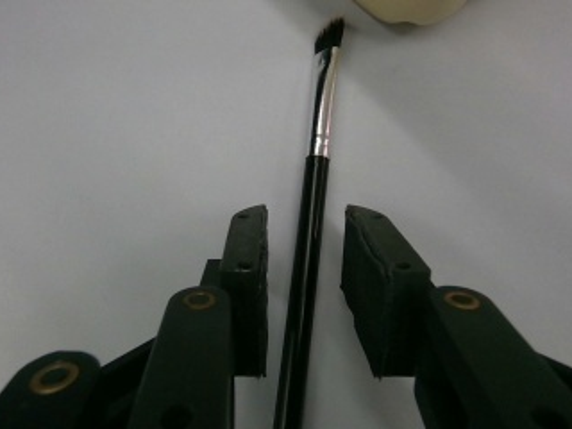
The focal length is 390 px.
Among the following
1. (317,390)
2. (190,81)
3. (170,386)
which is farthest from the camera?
(190,81)

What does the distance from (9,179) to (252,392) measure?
0.103m

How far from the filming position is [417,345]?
75 millimetres

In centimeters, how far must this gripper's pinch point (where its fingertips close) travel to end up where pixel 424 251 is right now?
3.8

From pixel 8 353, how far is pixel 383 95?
0.142 m

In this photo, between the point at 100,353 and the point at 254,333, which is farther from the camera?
the point at 100,353

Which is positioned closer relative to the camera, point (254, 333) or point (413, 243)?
point (254, 333)

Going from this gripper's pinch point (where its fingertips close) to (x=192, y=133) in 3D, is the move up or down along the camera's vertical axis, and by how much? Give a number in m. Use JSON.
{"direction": "up", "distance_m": 0.034}

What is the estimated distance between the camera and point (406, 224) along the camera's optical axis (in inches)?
4.78

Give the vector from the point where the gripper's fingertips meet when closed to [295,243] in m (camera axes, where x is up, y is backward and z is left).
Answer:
(-0.002, -0.005, 0.002)

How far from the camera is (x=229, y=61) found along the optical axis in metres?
0.137

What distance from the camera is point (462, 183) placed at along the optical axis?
0.125m

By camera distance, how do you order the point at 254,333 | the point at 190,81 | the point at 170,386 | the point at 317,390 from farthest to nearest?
the point at 190,81 > the point at 317,390 > the point at 254,333 > the point at 170,386

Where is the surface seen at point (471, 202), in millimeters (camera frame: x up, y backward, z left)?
(4, -124, -58)

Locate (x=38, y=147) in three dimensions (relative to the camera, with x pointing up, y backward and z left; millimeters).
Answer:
(23, -127, 83)

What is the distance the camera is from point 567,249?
12.0cm

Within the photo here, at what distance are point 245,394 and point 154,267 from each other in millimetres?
45

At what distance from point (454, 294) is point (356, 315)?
0.083 feet

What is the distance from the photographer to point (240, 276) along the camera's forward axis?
72 millimetres

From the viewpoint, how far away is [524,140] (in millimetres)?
130

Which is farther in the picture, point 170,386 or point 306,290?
point 306,290

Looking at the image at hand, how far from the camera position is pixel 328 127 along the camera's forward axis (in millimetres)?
129

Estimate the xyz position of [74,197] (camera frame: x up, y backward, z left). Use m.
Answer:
(0.005, -0.122, 0.068)

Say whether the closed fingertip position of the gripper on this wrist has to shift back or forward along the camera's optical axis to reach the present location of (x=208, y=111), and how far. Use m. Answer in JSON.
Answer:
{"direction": "forward", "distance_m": 0.019}

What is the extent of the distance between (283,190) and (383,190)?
32 millimetres

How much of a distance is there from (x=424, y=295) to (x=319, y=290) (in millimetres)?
47

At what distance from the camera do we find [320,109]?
13.0 centimetres
